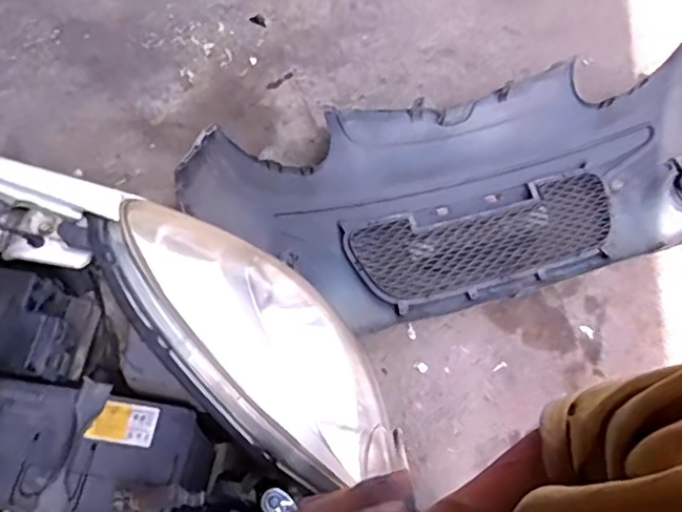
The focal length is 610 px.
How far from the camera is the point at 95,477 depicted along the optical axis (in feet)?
2.053

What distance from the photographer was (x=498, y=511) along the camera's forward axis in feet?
1.649

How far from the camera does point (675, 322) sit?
167.0 cm

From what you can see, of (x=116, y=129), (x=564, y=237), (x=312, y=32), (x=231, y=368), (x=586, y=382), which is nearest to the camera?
(x=231, y=368)

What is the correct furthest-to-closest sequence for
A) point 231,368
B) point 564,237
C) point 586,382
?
point 564,237
point 586,382
point 231,368

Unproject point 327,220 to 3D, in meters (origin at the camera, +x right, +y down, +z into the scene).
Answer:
(-0.038, -0.099, 1.699)

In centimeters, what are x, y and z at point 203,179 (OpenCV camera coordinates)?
(-31.4, -17.4, 139.7)

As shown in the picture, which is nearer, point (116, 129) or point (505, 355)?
point (505, 355)

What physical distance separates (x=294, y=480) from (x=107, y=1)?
224.3cm

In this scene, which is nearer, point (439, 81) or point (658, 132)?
point (658, 132)

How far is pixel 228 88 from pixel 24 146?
693 millimetres

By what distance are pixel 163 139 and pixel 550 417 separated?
70.00 inches

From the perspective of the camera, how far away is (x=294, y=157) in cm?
192.5

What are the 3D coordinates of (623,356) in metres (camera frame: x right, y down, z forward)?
(0.768, 0.274, 1.631)

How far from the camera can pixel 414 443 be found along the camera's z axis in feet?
4.947

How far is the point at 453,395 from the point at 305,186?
0.686 m

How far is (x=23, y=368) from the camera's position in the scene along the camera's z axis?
2.218ft

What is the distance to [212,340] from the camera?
0.647 metres

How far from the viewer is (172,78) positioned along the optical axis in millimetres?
2124

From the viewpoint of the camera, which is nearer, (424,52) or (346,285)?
(346,285)

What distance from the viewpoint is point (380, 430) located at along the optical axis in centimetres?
74.4

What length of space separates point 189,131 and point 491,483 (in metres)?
1.797

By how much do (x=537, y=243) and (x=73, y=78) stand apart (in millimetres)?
1669
